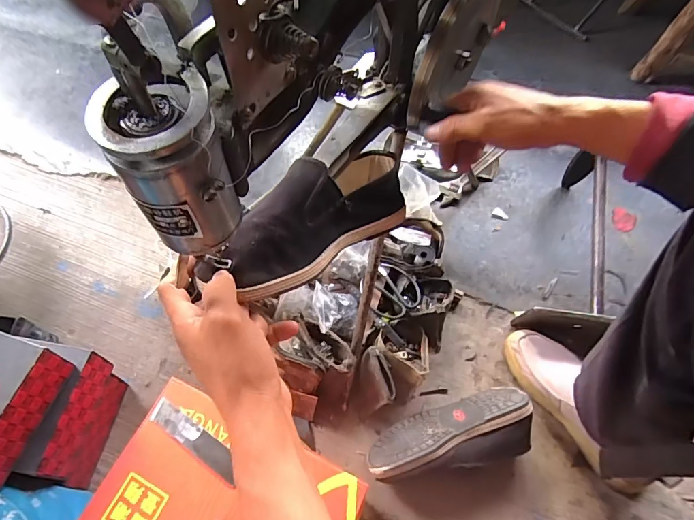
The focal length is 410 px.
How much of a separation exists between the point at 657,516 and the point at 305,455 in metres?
0.508

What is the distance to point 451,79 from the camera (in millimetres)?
484

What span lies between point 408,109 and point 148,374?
1.989 feet

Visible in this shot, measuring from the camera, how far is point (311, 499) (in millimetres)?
246

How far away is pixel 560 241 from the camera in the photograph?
878 mm

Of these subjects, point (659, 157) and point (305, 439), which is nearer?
point (659, 157)

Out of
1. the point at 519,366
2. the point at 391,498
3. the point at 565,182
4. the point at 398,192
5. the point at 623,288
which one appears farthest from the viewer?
the point at 565,182

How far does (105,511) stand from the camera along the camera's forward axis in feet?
1.634

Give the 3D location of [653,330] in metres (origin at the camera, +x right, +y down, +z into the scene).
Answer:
(0.349, 0.081, 0.520)

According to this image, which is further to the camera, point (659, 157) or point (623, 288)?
point (623, 288)

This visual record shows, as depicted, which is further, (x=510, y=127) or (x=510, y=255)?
(x=510, y=255)

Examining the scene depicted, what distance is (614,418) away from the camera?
57.8 centimetres

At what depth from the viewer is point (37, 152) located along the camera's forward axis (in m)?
0.901

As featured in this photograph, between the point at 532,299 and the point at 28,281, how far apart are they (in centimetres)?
97.6

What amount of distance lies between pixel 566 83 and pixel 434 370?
0.765 metres

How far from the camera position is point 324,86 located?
290mm

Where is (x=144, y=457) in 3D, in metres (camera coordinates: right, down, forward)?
(-0.275, 0.267, 0.535)

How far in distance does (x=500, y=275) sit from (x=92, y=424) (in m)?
0.761

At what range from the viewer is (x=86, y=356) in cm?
56.1

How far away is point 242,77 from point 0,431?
1.697 feet

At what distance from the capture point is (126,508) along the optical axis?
50.2 cm

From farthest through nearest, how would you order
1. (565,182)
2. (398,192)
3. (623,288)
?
(565,182), (623,288), (398,192)

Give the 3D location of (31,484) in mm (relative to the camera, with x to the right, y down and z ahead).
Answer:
(-402, 287, 486)
